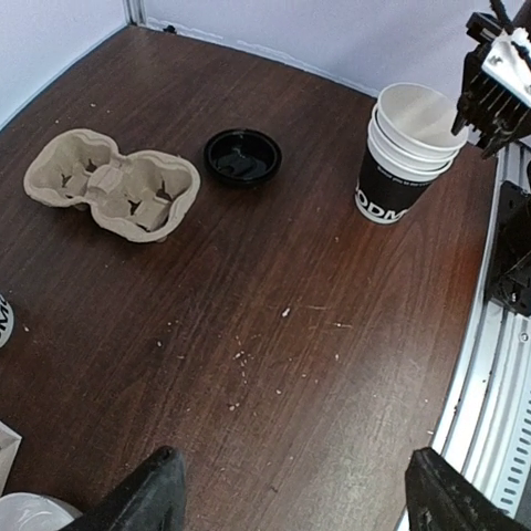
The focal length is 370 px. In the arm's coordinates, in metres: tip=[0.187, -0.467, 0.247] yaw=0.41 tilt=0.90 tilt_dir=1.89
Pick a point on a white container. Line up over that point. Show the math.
White container: pixel (414, 115)
Where the gripper would land: (267, 456)
Error right in the image ≈ 0.129 m
Error up in the image ≈ 0.299 m
Image right, in the arm's axes = (cos(yaw), sin(yaw)) = (cos(0.41), sin(0.41)) = (0.917, 0.399)
Image up, in the arm's axes = (-sin(yaw), cos(yaw)) = (-0.399, 0.917)
Move = error right · image right + error up · image up = 0.129 · (0.917, 0.399) + 0.299 · (-0.399, 0.917) = (-0.001, 0.326) m
New position = tip + move = (0.187, -0.467) + (-0.001, 0.326) = (0.186, -0.141) m
Distance to move = √((-0.001)² + 0.326²) = 0.326 m
Lined up already (within 0.02 m)? 0.326 ≥ 0.02, so no
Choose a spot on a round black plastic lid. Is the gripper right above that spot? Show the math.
Round black plastic lid: pixel (242, 157)
Where the gripper would land: (267, 456)
Error right in the image ≈ -0.041 m
Error up in the image ≈ 0.320 m
Image right, in the arm's axes = (cos(yaw), sin(yaw)) = (cos(0.41), sin(0.41)) = (0.917, 0.399)
Image up, in the arm's axes = (-sin(yaw), cos(yaw)) = (-0.399, 0.917)
Move = error right · image right + error up · image up = -0.041 · (0.917, 0.399) + 0.320 · (-0.399, 0.917) = (-0.165, 0.277) m
New position = tip + move = (0.187, -0.467) + (-0.165, 0.277) = (0.022, -0.190) m
Distance to move = √((-0.165)² + 0.277²) = 0.322 m
Lined up (within 0.02 m)? 0.322 ≥ 0.02, so no
